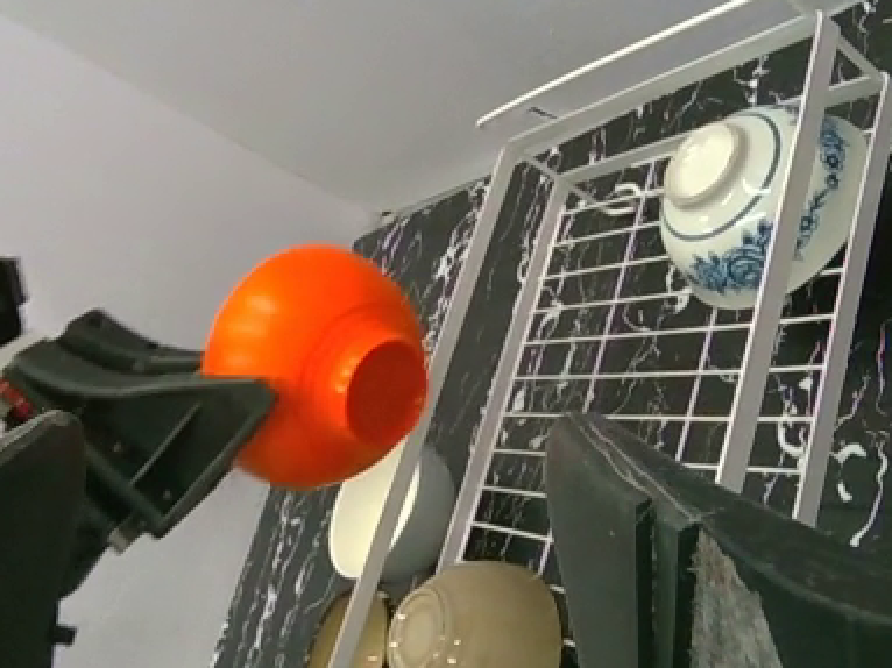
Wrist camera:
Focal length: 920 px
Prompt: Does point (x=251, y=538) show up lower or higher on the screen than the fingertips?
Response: lower

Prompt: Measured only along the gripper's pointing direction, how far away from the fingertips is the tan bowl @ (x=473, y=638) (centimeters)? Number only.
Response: 9.7

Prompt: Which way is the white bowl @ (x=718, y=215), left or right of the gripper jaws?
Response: right

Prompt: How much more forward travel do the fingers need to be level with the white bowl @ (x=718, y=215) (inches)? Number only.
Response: 9.9

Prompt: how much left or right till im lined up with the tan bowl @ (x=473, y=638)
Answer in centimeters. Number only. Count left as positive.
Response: -6.8

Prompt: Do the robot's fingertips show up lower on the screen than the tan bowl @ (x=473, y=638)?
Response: no

